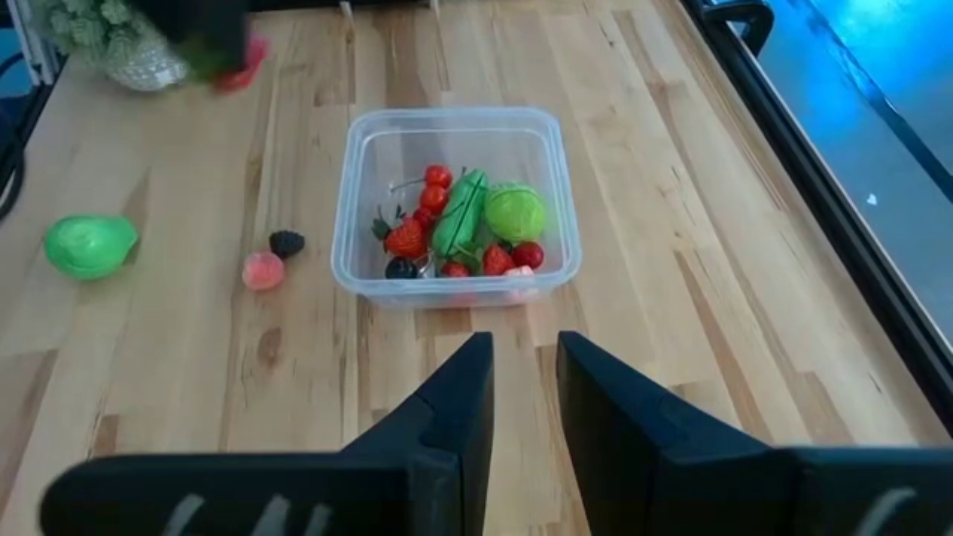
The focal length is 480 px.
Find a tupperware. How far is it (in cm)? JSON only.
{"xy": [451, 201], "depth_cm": 39.4}
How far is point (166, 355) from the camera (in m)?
0.357
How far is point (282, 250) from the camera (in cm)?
38.8
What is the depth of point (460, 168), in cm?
44.4
